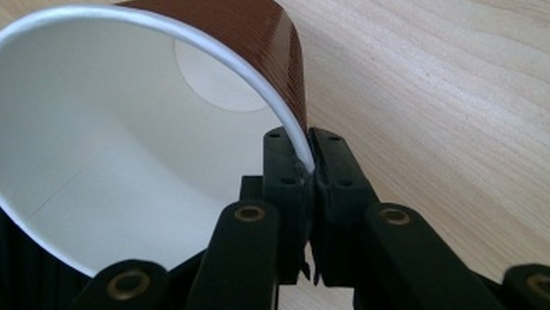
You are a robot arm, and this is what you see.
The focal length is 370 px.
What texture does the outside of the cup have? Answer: Fine ridges
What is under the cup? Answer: A light wooden surface
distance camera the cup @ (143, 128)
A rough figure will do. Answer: About 18cm
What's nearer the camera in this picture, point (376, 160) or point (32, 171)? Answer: Point (32, 171)
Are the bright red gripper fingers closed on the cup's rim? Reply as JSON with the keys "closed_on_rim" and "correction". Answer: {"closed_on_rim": true, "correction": "The gripper fingers are black, not bright red."}
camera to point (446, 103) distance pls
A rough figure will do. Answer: About 21cm
